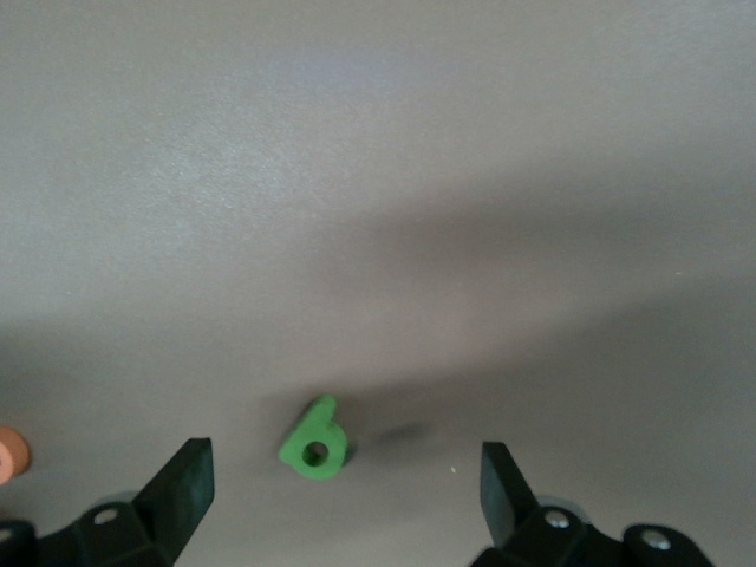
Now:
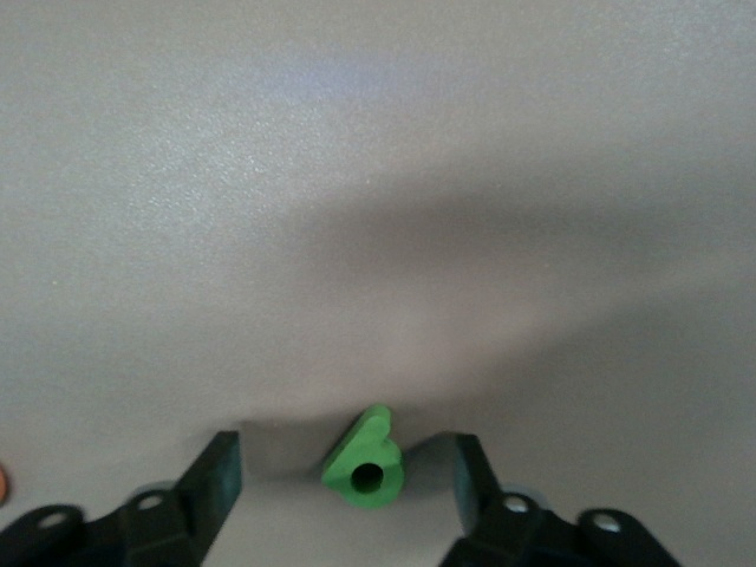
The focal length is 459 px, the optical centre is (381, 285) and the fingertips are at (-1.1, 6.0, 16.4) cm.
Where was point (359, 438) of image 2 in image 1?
[308, 421]
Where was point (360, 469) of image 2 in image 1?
[310, 446]
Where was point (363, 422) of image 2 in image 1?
[312, 408]
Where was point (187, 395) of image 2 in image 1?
[174, 384]
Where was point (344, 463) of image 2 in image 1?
[296, 441]
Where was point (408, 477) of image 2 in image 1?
[351, 454]
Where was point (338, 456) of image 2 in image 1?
[292, 435]
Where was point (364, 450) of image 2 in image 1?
[312, 431]
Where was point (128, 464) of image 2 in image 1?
[126, 440]
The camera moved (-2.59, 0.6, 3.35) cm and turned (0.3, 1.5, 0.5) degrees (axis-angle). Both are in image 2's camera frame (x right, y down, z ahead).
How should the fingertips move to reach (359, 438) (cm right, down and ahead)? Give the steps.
Match in image 1: (308, 421)
Lens distortion: small
Without the rotation = (308, 421) rotated by (-0.3, -1.5, -0.5) degrees = (297, 425)
Shift in x = 297 − 359 = -62 px
Pixels from centre = 297 − 381 = -84 px
Depth = (focal length × move right − pixels from centre × move ahead) / shift = (459 × (-2.59) − (-84) × 3.35) / (-62) = (-1188.81 − (-281.4)) / (-62) = -907.41 / (-62) = 14.6 cm
Right of the camera = (x − centre x) × depth / focal length = (359 − 381) × 14.6 / 459 = -0.7 cm
Down from the camera = (y − centre y) × depth / focal length = (438 − 285) × 14.6 / 459 = 4.9 cm
Offset = (right, down, depth) − fingertips = (-0.7, 4.9, 14.6) − (-1.1, 6.0, 16.4) = (0.4, -1.1, -1.8) cm
Between the fingers? maybe
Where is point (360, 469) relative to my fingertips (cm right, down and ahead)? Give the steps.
Match in image 1: (310, 446)
Lens distortion: small
Without the rotation = (310, 446) rotated by (-0.3, -1.5, -0.5) degrees = (299, 450)
Shift in x = 299 − 360 = -61 px
Pixels from centre = 299 − 381 = -82 px
Depth = (focal length × move right − pixels from centre × move ahead) / shift = (459 × (-2.59) − (-82) × 3.35) / (-61) = (-1188.81 − (-274.7)) / (-61) = -914.11 / (-61) = 15.0 cm
Right of the camera = (x − centre x) × depth / focal length = (360 − 381) × 15.0 / 459 = -0.7 cm
Down from the camera = (y − centre y) × depth / focal length = (469 − 285) × 15.0 / 459 = 6.0 cm
Offset = (right, down, depth) − fingertips = (-0.7, 6.0, 15.0) − (-1.1, 6.0, 16.4) = (0.4, 0.0, -1.4) cm
Between the fingers? yes
